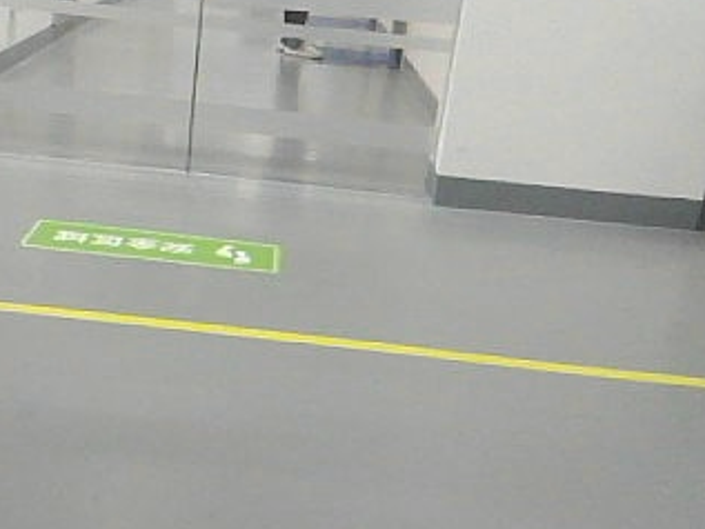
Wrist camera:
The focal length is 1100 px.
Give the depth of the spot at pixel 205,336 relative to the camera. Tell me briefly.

It's roughly 2.64 m from the lens.

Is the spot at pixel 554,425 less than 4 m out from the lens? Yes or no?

yes

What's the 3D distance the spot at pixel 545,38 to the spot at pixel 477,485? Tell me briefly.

Best guess: 2.29 m.

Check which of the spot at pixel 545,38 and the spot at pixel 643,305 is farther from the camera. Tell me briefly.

The farther one is the spot at pixel 545,38.

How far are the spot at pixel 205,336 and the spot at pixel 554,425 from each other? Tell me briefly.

About 0.83 m, straight-line.

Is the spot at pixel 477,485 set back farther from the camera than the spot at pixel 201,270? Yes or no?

no

